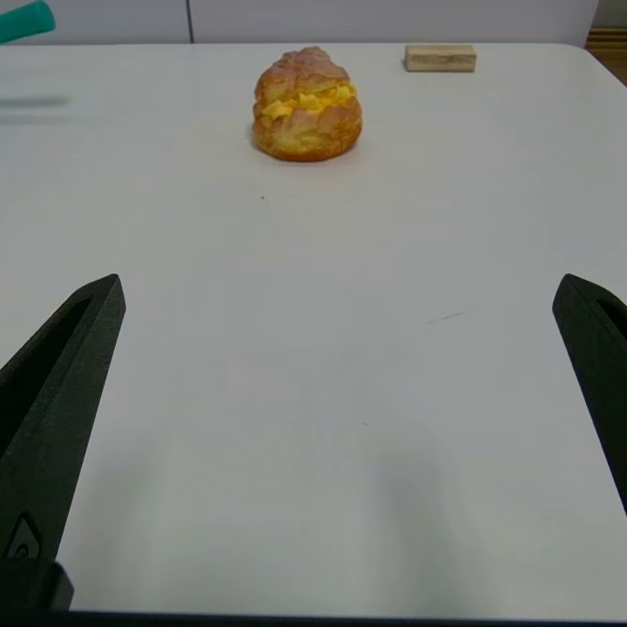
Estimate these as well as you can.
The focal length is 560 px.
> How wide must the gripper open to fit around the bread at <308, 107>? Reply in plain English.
It's about 6.8 cm across.
